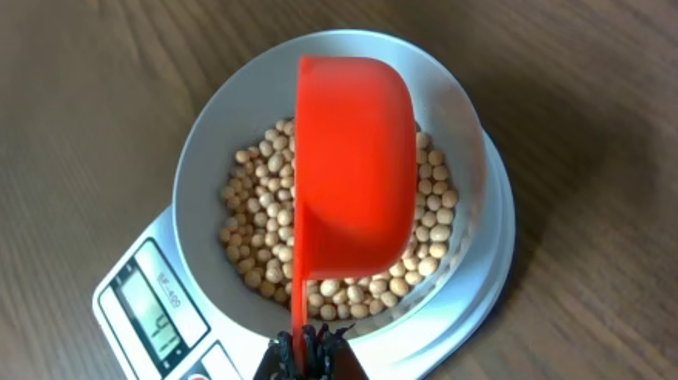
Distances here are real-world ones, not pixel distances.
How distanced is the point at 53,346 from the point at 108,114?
15.9cm

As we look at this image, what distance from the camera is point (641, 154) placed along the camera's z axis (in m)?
0.229

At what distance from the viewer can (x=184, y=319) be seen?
0.829ft

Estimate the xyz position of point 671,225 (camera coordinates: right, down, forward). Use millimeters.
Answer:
(137, 15, 218)

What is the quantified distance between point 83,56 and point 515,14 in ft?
0.975

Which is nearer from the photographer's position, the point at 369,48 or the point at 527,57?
the point at 369,48

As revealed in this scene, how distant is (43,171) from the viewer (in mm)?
343

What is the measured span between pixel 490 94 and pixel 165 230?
18.5 cm

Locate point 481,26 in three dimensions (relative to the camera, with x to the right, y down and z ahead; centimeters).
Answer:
(7.3, -8.5, 26.9)

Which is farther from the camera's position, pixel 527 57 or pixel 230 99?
pixel 527 57

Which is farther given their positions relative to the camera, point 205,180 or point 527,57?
point 527,57

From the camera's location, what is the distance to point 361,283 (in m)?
0.201

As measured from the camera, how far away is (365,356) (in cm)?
20.4

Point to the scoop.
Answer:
[355,162]

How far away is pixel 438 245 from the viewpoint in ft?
0.654

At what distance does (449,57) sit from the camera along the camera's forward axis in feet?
0.885

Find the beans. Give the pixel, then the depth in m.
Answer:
(267, 231), 0.216 m

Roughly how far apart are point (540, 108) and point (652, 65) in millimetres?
49

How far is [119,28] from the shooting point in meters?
0.358
